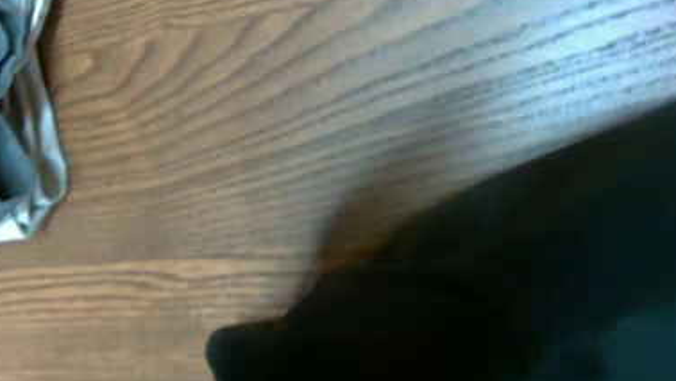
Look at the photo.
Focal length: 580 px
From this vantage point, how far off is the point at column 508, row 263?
271 millimeters
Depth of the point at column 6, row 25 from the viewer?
281 millimeters
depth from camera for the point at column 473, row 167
281 millimeters
